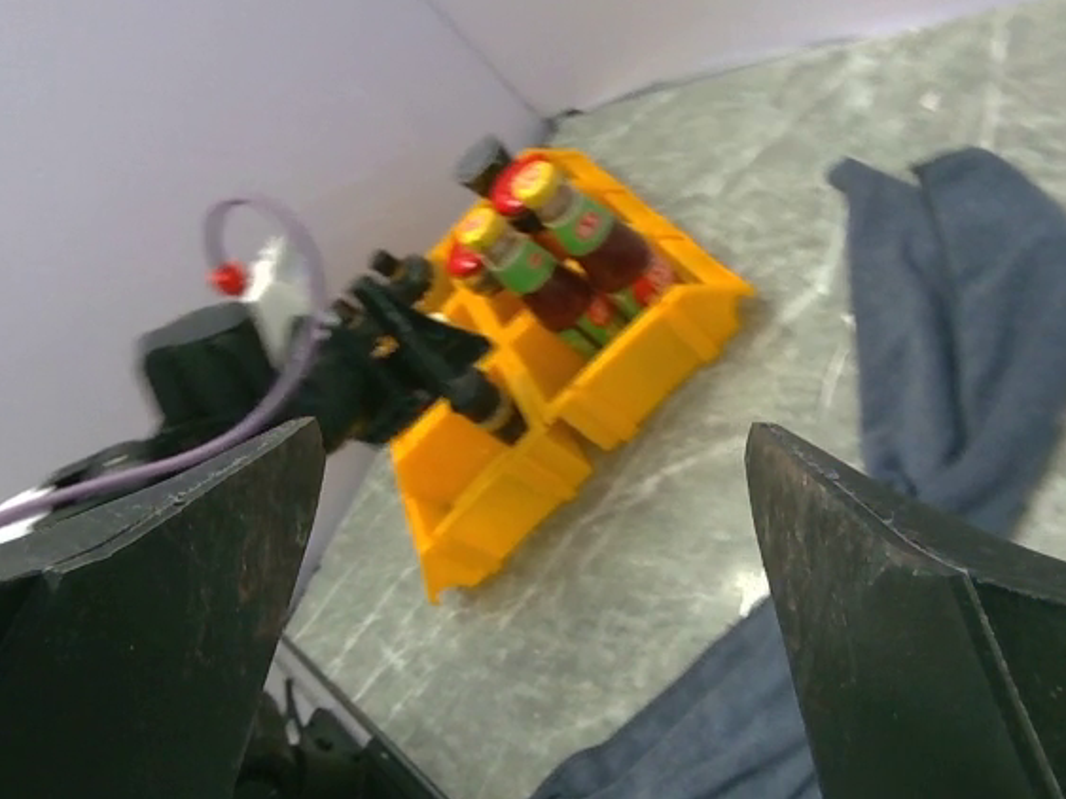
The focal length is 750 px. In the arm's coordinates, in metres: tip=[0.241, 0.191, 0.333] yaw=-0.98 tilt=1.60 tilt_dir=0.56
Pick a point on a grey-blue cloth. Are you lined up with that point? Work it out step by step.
Grey-blue cloth: pixel (977, 281)
Where the gripper would land if it went straight down: (1023, 758)
Error right in the image ≈ 0.075 m, after correcting for the viewing angle (in raw pixels, the point is left of the landing spot)
Error up in the image ≈ 0.251 m
Image right, in the arm's axes = (cos(yaw), sin(yaw)) = (cos(-0.98), sin(-0.98)) = (0.557, -0.830)
Image up, in the arm's axes = (-sin(yaw), cos(yaw)) = (0.830, 0.557)
Move = error right * image right + error up * image up = 0.075 * (0.557, -0.830) + 0.251 * (0.830, 0.557) = (0.250, 0.078) m
Goal = tip + move = (0.241, 0.191) + (0.250, 0.078) = (0.491, 0.269) m
Distance to move = sqrt(0.250^2 + 0.078^2) = 0.262 m
Lined up (within 0.02 m)? 0.262 >= 0.02, so no
